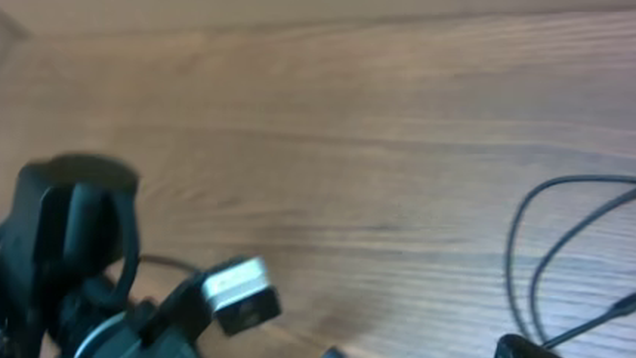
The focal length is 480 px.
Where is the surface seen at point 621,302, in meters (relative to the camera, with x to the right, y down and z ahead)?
(0.231, 0.095, 0.394)

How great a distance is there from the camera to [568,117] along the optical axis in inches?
18.58

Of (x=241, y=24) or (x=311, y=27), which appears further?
(x=241, y=24)

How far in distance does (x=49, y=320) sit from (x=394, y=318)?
11.44 inches

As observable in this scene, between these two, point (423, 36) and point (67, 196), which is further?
point (423, 36)

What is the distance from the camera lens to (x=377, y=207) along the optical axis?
1.630 feet

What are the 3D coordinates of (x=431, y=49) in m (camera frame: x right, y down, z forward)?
(0.125, -0.145, 0.556)

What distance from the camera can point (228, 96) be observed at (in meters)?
0.636

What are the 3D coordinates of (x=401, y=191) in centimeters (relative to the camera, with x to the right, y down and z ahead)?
(8.2, 1.3, 49.7)

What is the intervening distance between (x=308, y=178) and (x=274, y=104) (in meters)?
0.120

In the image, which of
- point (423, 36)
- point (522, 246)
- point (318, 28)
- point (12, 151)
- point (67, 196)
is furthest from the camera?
point (12, 151)

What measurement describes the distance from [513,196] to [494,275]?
7.6cm

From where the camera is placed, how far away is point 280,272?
1.649 ft

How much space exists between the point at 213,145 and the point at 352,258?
0.794 ft

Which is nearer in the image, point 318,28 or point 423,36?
point 423,36

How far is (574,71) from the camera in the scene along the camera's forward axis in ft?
1.603

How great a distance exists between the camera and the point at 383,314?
451 millimetres

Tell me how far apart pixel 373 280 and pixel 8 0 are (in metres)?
0.806

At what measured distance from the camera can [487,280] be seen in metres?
0.435

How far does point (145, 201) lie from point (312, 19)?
1.063 ft

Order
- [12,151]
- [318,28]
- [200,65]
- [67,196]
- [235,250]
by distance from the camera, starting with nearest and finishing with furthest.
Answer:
[67,196]
[235,250]
[318,28]
[200,65]
[12,151]

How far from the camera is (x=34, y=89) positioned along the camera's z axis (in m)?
0.817

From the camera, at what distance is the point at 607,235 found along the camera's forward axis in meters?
0.419
